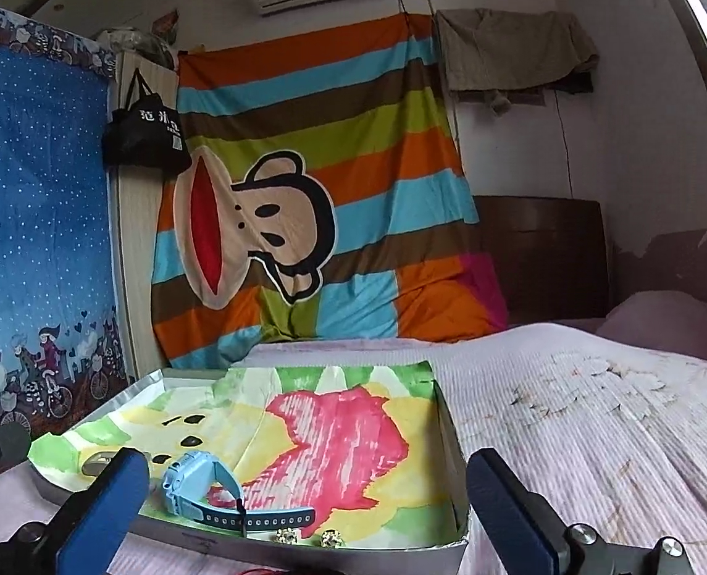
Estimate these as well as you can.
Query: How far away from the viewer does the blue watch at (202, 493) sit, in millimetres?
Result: 236 mm
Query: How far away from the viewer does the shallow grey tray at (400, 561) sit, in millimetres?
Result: 171 mm
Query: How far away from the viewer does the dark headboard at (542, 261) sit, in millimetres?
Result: 1504 mm
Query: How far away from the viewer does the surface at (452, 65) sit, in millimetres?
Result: 1482 mm
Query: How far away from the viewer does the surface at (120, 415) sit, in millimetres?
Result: 345 mm
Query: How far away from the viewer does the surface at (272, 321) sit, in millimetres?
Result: 1303 mm
